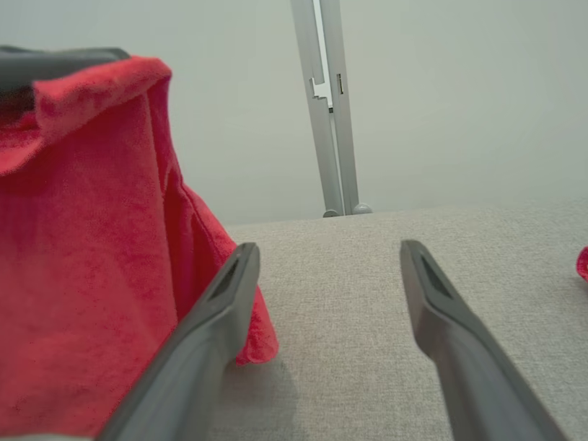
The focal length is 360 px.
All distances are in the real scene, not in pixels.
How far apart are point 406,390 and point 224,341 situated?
0.577 feet

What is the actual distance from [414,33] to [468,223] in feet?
1.255

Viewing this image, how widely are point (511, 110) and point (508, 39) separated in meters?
0.119

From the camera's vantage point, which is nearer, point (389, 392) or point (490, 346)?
point (490, 346)

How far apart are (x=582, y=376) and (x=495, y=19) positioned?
0.571m

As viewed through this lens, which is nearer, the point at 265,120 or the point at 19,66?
the point at 19,66

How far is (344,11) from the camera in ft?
1.949

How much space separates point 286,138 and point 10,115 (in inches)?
25.11

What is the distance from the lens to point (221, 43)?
647 mm

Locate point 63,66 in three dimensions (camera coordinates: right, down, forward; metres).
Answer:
(-0.057, -0.038, 0.090)

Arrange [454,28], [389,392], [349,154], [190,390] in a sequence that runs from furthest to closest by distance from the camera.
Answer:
[349,154], [454,28], [389,392], [190,390]

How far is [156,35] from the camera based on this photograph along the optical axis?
66.1 centimetres

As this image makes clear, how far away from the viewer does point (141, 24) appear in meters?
0.656

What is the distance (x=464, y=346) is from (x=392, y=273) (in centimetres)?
25.0

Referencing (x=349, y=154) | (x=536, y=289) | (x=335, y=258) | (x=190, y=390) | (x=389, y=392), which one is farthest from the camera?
(x=349, y=154)

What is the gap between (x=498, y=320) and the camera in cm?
24.7

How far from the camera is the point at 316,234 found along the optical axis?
16.39 inches

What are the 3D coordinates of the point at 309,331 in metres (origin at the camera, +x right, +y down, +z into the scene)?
(0.012, 0.084, 0.270)

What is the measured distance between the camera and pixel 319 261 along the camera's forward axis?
0.355m

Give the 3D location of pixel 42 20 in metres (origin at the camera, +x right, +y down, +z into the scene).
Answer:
(-0.475, -0.378, 0.682)

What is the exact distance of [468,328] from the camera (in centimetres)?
7.4

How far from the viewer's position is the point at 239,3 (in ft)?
2.011

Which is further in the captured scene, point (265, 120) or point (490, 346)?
point (265, 120)
